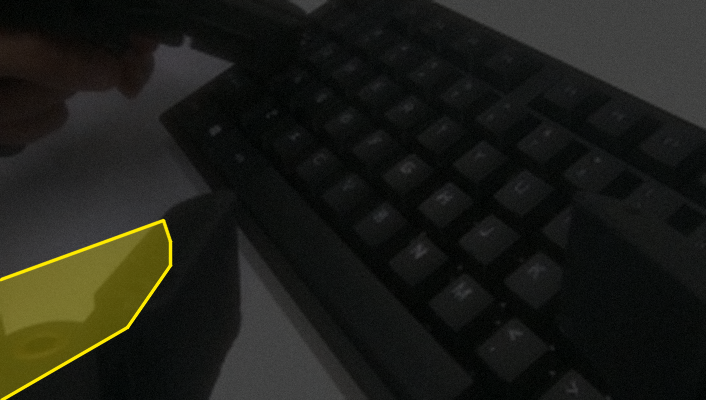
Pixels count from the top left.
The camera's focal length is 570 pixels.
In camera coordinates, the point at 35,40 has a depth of 204 mm.
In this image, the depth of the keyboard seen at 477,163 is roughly 183 mm.
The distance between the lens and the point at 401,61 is 226 mm.
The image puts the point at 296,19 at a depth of 222 mm.
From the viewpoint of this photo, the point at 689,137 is 167 mm away.
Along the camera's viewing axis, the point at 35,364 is 62 mm out.
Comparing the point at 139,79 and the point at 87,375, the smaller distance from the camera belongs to the point at 87,375.
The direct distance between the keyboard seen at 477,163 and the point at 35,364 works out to 146 mm.
